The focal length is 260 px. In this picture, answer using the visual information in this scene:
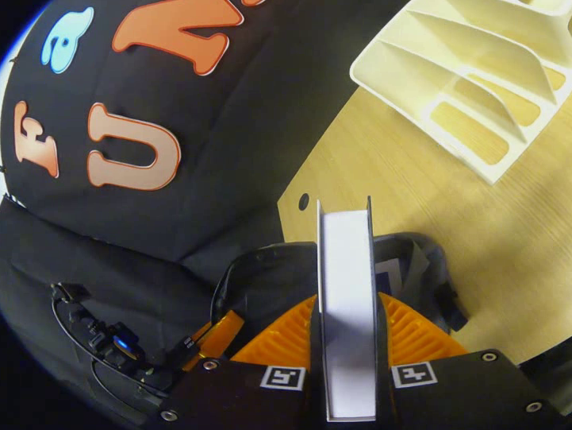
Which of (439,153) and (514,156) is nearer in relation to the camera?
(514,156)

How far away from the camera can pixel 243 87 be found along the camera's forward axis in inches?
22.18

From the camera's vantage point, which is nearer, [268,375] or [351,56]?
[268,375]

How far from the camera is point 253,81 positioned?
554 mm

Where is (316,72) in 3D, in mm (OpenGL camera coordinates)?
(63, 418, -568)

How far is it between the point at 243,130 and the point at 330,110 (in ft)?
0.86

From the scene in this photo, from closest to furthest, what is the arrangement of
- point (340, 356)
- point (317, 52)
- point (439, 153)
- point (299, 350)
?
point (299, 350) < point (340, 356) < point (439, 153) < point (317, 52)

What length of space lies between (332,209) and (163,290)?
66.6 cm

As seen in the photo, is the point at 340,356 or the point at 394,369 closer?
the point at 394,369

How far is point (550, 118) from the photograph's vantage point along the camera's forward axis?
0.571ft

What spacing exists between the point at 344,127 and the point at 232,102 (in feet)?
1.04

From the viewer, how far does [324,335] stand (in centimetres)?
12.4

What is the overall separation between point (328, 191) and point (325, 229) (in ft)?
1.72

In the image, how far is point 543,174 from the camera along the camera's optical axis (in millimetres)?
194

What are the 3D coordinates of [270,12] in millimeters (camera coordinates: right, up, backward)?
(-69, 505, -401)

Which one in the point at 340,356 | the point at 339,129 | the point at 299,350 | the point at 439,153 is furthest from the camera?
the point at 339,129

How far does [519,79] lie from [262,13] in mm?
535

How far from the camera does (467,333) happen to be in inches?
10.22

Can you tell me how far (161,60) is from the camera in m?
0.44

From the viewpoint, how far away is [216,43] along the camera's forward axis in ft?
1.45

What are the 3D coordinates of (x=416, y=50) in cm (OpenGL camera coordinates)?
(19.6, 30.5, -29.3)

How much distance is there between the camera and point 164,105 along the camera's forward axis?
54.2cm

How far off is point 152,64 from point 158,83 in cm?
6.0
